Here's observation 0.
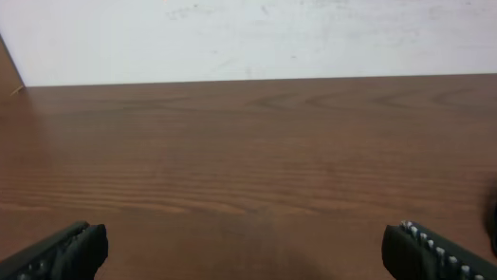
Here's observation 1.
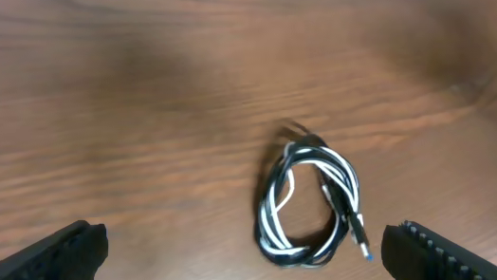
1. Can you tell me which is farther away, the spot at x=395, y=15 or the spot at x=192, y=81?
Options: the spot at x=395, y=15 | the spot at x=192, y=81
the spot at x=395, y=15
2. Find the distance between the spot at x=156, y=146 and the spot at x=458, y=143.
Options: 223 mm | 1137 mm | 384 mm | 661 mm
384 mm
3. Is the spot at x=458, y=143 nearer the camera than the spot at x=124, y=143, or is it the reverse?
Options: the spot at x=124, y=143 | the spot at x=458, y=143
the spot at x=124, y=143
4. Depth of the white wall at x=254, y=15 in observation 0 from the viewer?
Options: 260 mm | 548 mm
548 mm
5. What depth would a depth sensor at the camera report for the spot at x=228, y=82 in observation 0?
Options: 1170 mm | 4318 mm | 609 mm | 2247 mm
609 mm
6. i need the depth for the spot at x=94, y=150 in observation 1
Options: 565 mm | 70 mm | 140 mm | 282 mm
282 mm
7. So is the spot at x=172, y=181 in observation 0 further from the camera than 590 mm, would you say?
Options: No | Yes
No
